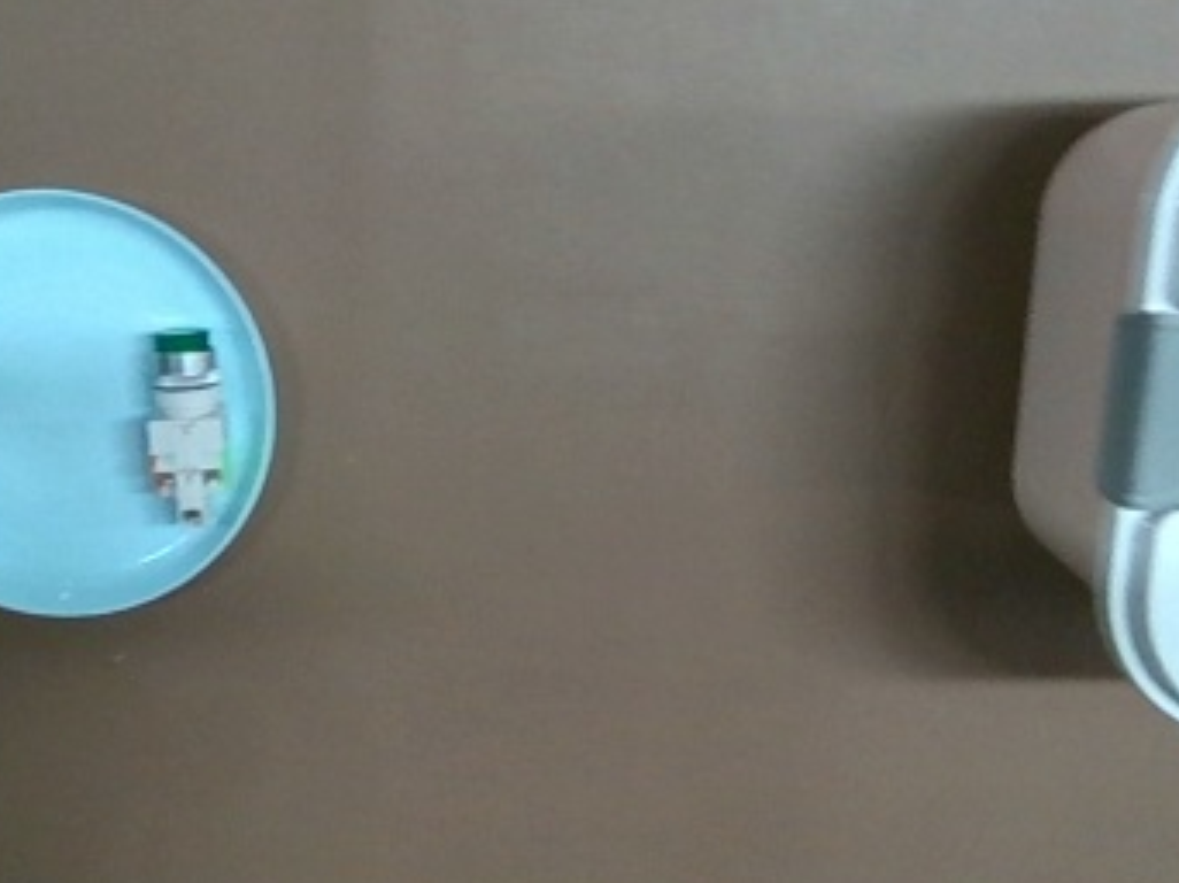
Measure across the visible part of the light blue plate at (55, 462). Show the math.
Real size ≈ 18.4 cm
Endpoints: (55, 191), (55, 615)
Size in pixels = 615 - 191 = 424 px
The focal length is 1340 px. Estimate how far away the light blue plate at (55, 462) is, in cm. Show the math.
Distance = focal length · real size / size in pixels = 1340 · 18.4 / 424 = 58.2 cm
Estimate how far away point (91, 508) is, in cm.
59.0
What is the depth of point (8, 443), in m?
0.583
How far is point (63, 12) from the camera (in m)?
0.545
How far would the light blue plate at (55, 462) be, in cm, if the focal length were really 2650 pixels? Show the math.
Distance = focal length · real size / size in pixels = 2650 · 18.4 / 424 = 115.0 cm
